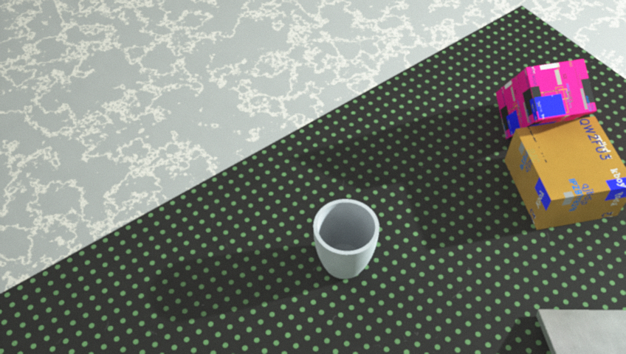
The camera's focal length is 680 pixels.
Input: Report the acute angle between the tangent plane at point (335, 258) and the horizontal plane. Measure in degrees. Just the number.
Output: 88
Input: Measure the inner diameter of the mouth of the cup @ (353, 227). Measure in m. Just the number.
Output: 0.047
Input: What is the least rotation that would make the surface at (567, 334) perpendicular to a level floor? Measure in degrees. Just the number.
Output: 67
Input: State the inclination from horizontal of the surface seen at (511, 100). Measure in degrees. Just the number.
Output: 90
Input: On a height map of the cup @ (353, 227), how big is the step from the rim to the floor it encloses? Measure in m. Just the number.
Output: 0.053
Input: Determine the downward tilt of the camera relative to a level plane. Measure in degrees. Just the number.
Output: 53
